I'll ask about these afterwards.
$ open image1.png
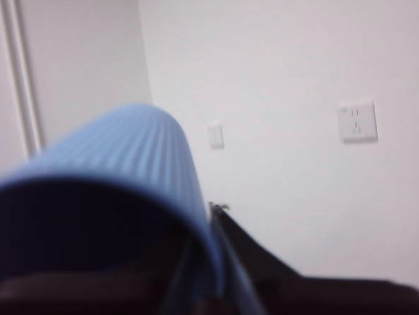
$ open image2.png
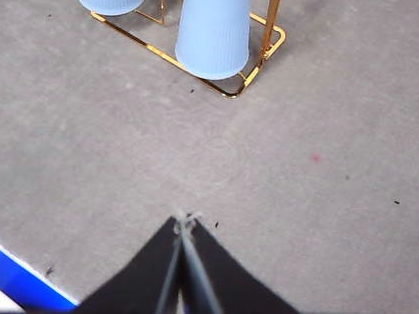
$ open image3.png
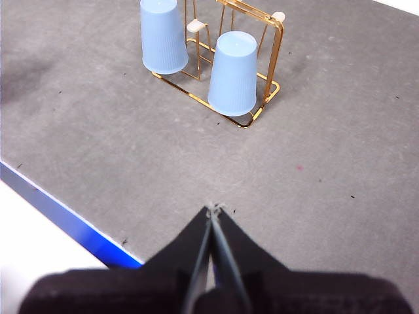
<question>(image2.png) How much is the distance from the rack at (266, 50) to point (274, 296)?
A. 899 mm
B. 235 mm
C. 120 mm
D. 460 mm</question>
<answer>D.</answer>
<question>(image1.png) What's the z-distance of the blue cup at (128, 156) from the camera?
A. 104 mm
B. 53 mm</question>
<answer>A.</answer>
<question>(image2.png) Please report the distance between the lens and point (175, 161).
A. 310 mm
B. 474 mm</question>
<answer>B.</answer>
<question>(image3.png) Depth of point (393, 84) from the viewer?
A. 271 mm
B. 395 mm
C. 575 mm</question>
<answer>C.</answer>
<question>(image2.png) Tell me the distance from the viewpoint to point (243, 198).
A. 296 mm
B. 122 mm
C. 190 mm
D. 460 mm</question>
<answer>D.</answer>
